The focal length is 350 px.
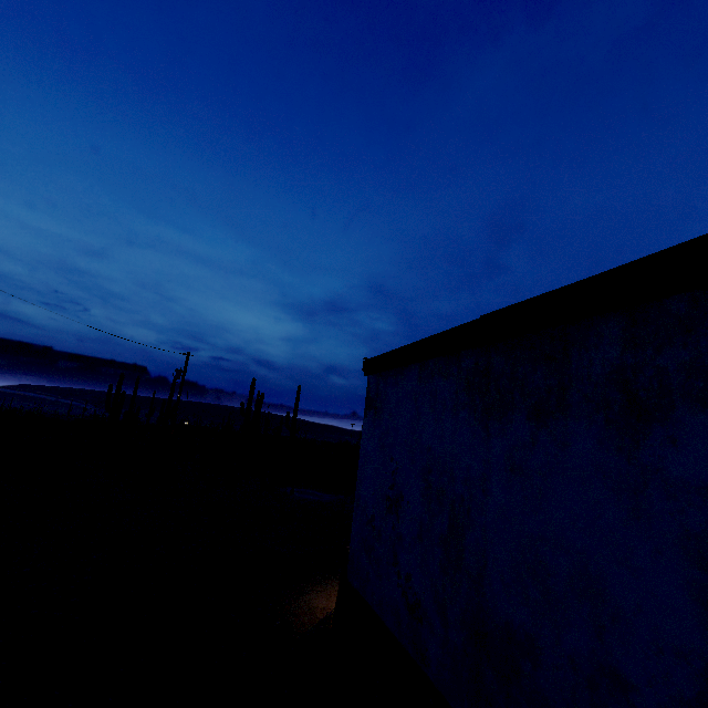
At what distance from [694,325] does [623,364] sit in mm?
409

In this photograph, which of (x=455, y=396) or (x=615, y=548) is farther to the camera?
(x=455, y=396)

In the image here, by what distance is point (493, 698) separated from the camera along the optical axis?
8.77 ft

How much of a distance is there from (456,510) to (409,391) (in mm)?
1646

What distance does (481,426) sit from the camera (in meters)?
3.32

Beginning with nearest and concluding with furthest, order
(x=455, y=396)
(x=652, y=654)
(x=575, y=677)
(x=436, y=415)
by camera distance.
(x=652, y=654) < (x=575, y=677) < (x=455, y=396) < (x=436, y=415)

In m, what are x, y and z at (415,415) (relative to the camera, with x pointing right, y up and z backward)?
(0.77, -0.77, -4.46)

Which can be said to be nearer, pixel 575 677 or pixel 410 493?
pixel 575 677

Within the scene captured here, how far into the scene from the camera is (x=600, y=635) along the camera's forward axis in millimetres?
2088

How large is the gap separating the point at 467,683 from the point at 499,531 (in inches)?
50.9

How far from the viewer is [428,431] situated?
4.12m

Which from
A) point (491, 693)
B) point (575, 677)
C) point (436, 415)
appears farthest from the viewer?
point (436, 415)

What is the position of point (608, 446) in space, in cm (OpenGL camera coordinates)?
(161, -58, -223)

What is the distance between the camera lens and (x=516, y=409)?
2.98m

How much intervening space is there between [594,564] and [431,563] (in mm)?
1813

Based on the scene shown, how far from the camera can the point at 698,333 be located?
1912mm

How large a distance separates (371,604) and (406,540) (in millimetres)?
1261

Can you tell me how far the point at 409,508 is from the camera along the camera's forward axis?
13.8ft

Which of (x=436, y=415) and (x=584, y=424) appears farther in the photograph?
(x=436, y=415)

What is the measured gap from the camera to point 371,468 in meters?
5.36

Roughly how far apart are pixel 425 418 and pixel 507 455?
52.4 inches

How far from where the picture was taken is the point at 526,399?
2.90m

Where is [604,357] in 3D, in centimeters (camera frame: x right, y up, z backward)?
(167, -3, -236)
